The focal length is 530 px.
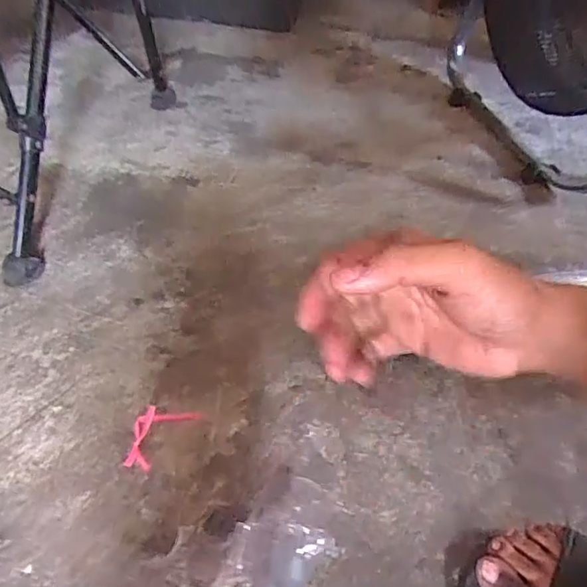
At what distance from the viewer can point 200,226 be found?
86.6 centimetres

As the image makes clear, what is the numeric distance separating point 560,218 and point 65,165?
0.866 metres

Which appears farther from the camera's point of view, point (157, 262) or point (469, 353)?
point (157, 262)

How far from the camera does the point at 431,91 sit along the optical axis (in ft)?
3.760

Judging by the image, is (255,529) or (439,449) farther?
(439,449)

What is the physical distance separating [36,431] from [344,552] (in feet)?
1.209

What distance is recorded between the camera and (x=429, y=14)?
156.4 cm

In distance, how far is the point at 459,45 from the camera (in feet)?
3.543

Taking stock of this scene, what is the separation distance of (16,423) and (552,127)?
1015mm

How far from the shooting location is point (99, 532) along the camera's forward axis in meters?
0.536

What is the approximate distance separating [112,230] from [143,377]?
0.300 m

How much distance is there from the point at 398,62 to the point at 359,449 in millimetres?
974

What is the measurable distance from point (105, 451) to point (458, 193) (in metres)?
0.676

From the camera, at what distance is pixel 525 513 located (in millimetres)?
553

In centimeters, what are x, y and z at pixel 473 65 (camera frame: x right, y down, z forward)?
(40.3, -51.0, 119.3)

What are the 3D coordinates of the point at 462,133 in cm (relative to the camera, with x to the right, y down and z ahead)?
(32.2, -30.6, 101.7)

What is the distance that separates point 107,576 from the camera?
50.9cm

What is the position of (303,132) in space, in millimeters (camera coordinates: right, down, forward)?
(21, -329, 1088)

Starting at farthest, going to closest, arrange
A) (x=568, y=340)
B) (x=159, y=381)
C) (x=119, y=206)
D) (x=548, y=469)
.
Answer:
(x=119, y=206)
(x=159, y=381)
(x=548, y=469)
(x=568, y=340)

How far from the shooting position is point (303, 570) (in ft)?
1.693

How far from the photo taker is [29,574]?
509 millimetres

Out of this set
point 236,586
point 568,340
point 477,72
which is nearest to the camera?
point 568,340

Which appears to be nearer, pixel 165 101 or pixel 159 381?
pixel 159 381
